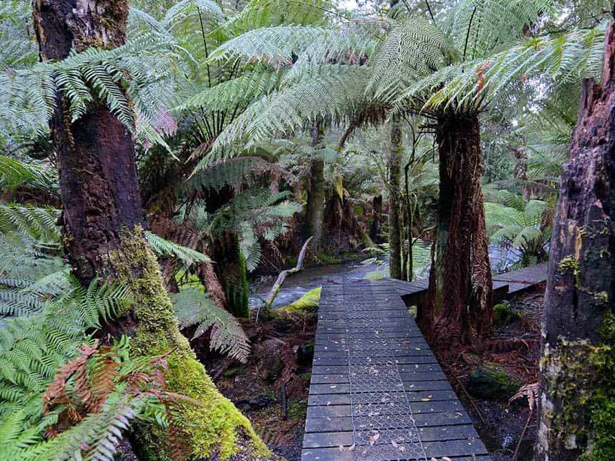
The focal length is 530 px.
> From the camera, how far is the tree fern frond at (211, 322)? In metres, please. Return JSON.
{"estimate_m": 3.66}
> From the camera, how far is the tree fern trunk at (457, 239)? In metres, please. Return JSON.
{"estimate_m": 4.10}
> From the camera, how far is point (50, 419)? In metres, please. Return JSON.
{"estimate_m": 1.78}
> From the camera, how far is point (600, 178)? In metres, please. Return JSON.
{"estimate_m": 1.72}
> From the camera, how far is point (134, 259)? In metres, please. Return JSON.
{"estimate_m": 2.31}
> From the camera, how far is point (603, 287)? In metres, please. Return JSON.
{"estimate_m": 1.74}
> how far apart the tree fern frond at (211, 322) and the tree fern trunk at (457, 239)
In metres, please. Return JSON.
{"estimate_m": 1.91}
